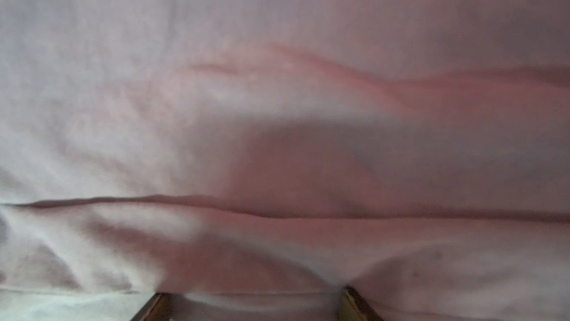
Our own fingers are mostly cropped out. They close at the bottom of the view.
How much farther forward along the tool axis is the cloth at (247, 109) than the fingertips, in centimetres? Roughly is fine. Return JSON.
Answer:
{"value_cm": 3}
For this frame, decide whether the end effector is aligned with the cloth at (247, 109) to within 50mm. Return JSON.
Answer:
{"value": false}
